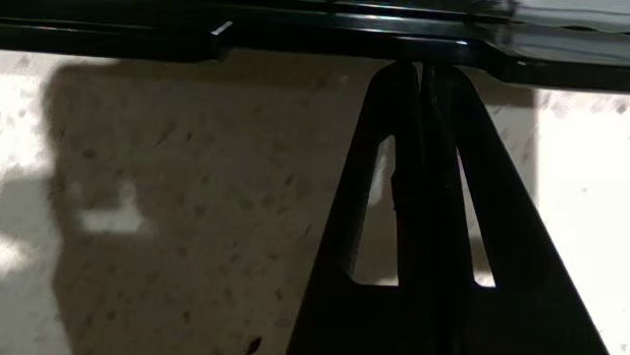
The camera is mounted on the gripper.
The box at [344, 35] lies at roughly 5 in from the camera.
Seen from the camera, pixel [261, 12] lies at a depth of 5 in.
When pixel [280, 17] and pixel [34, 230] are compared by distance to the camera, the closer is pixel [280, 17].
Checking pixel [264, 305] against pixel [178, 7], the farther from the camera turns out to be pixel [264, 305].
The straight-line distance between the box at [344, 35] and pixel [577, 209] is 3 in.
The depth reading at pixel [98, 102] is 6 in.
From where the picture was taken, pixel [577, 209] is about 7 in away.
